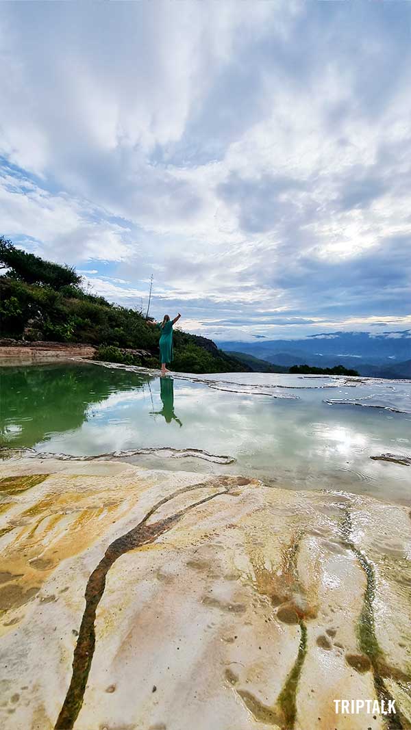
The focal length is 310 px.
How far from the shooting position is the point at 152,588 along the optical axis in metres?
1.39

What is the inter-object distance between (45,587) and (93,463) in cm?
147

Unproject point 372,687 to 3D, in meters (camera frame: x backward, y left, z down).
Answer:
(-1.01, -0.55, 1.06)

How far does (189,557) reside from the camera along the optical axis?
1595mm

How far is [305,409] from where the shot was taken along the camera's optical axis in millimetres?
5098

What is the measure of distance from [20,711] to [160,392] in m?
5.56

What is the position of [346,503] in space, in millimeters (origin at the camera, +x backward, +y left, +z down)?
(-2186, -1004, 987)

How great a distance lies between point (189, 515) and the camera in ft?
6.51

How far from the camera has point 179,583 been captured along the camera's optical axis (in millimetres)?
1418

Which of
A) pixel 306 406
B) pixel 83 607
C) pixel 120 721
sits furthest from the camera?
pixel 306 406

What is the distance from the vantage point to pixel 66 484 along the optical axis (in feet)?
7.84

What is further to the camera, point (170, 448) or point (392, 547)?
point (170, 448)

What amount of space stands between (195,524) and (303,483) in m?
1.10

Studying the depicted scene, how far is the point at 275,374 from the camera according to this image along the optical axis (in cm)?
1037

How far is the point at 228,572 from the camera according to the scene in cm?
149

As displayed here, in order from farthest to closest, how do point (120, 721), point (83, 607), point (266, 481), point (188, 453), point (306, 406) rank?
1. point (306, 406)
2. point (188, 453)
3. point (266, 481)
4. point (83, 607)
5. point (120, 721)

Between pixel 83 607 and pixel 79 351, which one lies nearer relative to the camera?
pixel 83 607

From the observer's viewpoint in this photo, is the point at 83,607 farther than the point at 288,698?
Yes

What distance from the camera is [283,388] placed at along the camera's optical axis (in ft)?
23.3

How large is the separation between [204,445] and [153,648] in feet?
7.51

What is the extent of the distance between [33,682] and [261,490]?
1.66 metres

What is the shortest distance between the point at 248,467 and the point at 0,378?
23.4 feet

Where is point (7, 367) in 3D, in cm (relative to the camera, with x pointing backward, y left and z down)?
(-969, 624, 6)
